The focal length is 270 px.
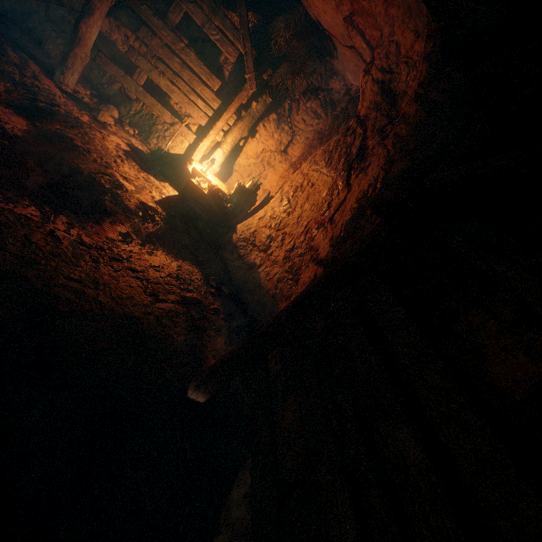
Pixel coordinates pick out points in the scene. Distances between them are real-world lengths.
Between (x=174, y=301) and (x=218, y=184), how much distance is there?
13.1 feet

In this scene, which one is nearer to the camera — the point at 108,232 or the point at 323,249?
the point at 323,249

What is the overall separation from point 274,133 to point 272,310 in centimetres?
520

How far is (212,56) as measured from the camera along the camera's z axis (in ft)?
20.8

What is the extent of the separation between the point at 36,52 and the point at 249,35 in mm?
4844

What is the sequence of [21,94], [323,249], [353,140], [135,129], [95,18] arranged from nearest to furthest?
[323,249]
[353,140]
[21,94]
[95,18]
[135,129]

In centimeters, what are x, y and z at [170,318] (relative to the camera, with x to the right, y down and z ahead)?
(-132, 62, 356)

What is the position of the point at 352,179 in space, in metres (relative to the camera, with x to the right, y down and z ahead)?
(1.17, -1.31, 3.87)

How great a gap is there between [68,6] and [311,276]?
7.99 m

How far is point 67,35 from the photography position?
623 cm

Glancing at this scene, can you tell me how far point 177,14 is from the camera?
18.6 ft

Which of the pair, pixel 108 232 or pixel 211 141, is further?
pixel 211 141

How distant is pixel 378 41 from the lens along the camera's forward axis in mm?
4086

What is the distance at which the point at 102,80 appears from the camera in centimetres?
671

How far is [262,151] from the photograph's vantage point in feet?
24.5

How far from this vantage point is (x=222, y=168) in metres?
7.97

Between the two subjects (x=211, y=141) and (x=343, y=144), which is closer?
(x=343, y=144)

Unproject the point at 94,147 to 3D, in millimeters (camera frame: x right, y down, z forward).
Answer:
(-3151, -2199, 4836)

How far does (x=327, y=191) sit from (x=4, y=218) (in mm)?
4026

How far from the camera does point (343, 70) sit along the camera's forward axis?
6547 mm

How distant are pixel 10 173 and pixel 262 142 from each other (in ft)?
18.0

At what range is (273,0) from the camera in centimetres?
579

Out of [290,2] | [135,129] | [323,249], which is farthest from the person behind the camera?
[135,129]
